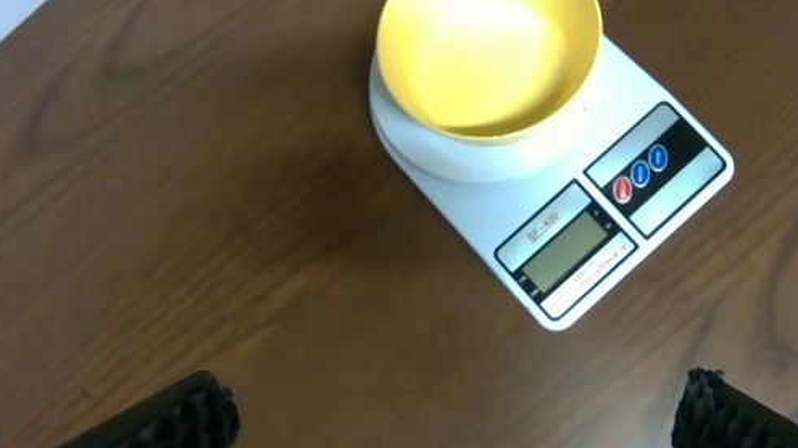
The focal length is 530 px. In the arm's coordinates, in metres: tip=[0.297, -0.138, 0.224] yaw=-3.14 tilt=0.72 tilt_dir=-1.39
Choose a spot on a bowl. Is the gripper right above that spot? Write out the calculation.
Bowl: at (489, 33)
Where the gripper would land: (512, 372)
Gap right in the image ≈ -0.010 m
Gap up in the image ≈ 0.200 m
Image right, in the arm's axes = (cos(yaw), sin(yaw)) = (cos(-3.14), sin(-3.14)) = (-1.000, -0.002)
Image up, in the arm's axes = (-sin(yaw), cos(yaw)) = (0.002, -1.000)
Move = gap right · image right + gap up · image up = -0.010 · (-1.000, -0.002) + 0.200 · (0.002, -1.000) = (0.010, -0.200) m
New position = tip + move = (0.297, -0.138) + (0.010, -0.200) = (0.307, -0.338) m
Distance to move = √(0.010² + (-0.200)²) = 0.200 m
Lined up (within 0.02 m)? 0.200 ≥ 0.02, so no
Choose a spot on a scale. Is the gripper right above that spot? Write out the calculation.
Scale: at (586, 210)
Where the gripper would land: (512, 372)
Gap right in the image ≈ 0.046 m
Gap up in the image ≈ 0.095 m
Image right, in the arm's axes = (cos(yaw), sin(yaw)) = (cos(-3.14), sin(-3.14)) = (-1.000, -0.002)
Image up, in the arm's axes = (-sin(yaw), cos(yaw)) = (0.002, -1.000)
Move = gap right · image right + gap up · image up = 0.046 · (-1.000, -0.002) + 0.095 · (0.002, -1.000) = (-0.046, -0.095) m
New position = tip + move = (0.297, -0.138) + (-0.046, -0.095) = (0.251, -0.233) m
Distance to move = √((-0.046)² + (-0.095)²) = 0.106 m
Lined up (within 0.02 m)? 0.106 ≥ 0.02, so no
